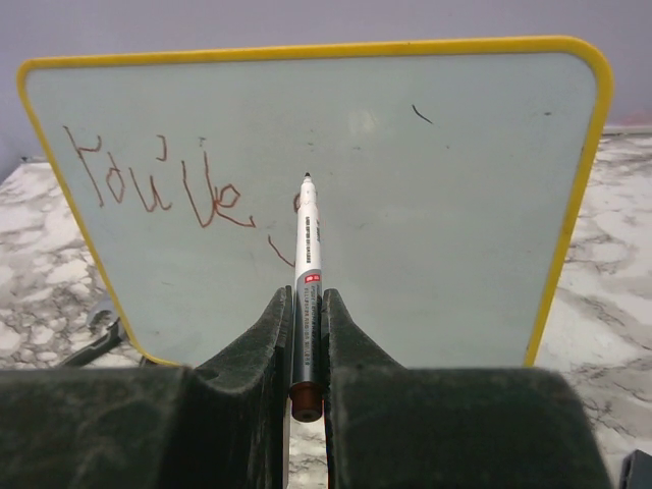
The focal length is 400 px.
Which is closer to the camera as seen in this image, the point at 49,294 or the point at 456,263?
the point at 456,263

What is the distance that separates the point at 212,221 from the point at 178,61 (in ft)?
0.337

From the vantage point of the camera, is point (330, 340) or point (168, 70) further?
point (168, 70)

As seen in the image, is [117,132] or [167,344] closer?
[117,132]

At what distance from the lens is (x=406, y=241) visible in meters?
0.239

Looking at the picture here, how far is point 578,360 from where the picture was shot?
14.00 inches

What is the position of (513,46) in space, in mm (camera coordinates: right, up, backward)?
(81, 88, -173)

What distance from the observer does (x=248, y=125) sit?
9.08 inches

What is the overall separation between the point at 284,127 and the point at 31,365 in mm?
418

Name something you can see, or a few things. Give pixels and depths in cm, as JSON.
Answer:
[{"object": "marker", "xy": [309, 239], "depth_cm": 16.4}, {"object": "whiteboard", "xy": [459, 203], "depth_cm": 21.7}]

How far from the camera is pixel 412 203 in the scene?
8.85 inches

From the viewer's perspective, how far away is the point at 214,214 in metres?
0.273

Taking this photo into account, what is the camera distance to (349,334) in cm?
9.9

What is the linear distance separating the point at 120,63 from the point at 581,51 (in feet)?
0.790

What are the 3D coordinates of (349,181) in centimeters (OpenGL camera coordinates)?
(1.2, 3.8, -22.9)

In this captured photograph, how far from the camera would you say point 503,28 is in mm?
499

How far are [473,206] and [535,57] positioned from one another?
7.5cm

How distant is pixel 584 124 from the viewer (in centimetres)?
18.1
